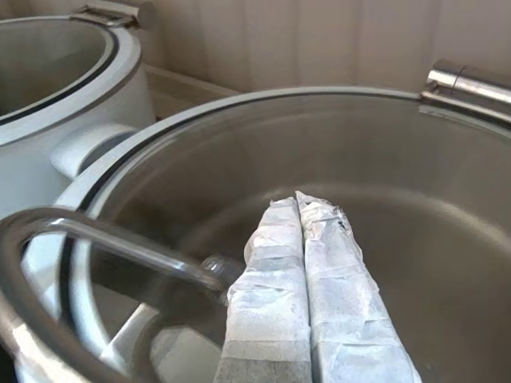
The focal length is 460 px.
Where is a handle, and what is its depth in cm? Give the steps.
Position in the image: (92, 141)
Edge pixels: (56, 168), (115, 123)
Apparent size = √((115 - 56)² + (168 - 123)²) = 74 px
Real size ≈ 6.5 cm
Depth = focal length · real size / apparent size = 460 · 6.5 / 74 = 40.4 cm
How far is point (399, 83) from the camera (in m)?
0.444
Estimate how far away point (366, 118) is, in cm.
36.9
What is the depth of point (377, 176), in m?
0.378
